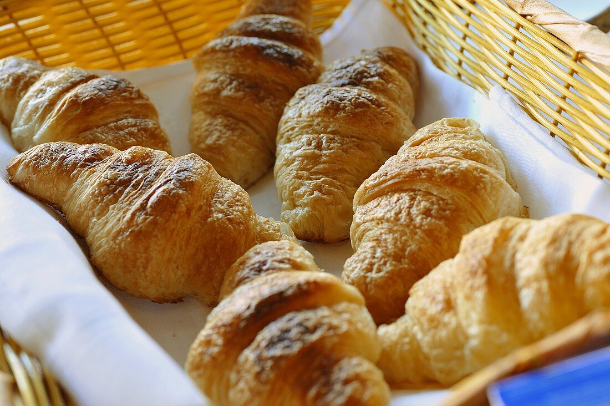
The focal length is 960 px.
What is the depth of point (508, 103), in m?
0.479
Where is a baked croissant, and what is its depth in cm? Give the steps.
Position in the image: (146, 215)
Opposite edges: (11, 161), (282, 237)
Size in the image = √((282 - 11)² + (237 - 161)²) = 281 px
Actual size ≈ 13.0 cm
Depth = focal length · actual size / size in the image = 960 · 13.0 / 281 = 44.4 cm
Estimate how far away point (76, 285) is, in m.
0.390
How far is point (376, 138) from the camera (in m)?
0.503
